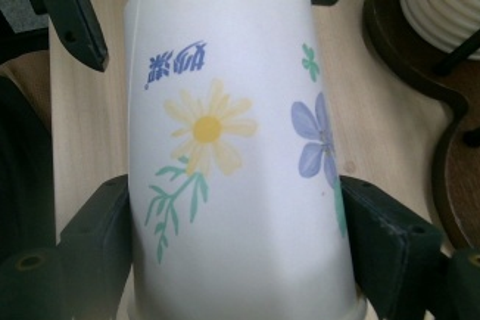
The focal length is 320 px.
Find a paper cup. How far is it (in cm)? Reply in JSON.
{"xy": [246, 285], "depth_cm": 5.6}
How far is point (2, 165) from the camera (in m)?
0.229
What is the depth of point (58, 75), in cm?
18.0
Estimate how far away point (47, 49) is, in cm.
34.3
